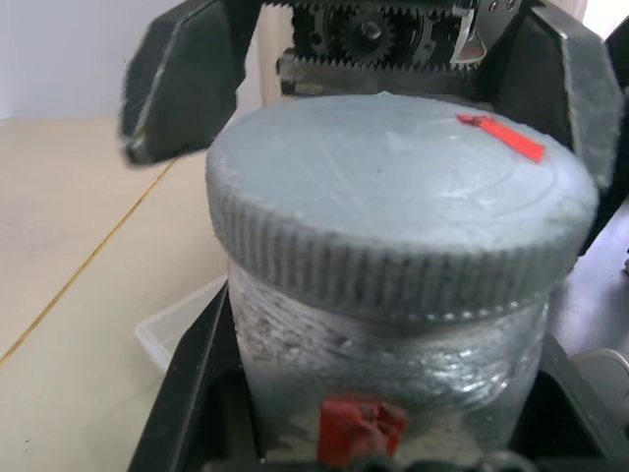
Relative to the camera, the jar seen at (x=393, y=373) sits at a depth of 5.6 cm.
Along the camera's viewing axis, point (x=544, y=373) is 6.1 cm out.
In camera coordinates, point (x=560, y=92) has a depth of 6.5 cm.
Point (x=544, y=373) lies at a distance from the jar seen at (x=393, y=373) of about 2.6 cm.
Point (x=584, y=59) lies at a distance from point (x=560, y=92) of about 0.6 cm.
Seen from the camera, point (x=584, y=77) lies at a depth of 6.3 cm.
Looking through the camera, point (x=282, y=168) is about 6.0 cm away.
